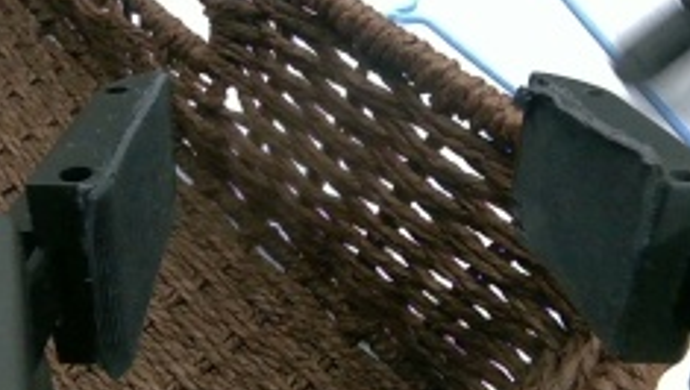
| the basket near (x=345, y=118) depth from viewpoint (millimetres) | 179 |
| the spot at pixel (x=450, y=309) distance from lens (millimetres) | 183 |
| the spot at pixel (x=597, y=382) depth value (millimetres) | 104 |
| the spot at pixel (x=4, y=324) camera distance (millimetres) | 60 |
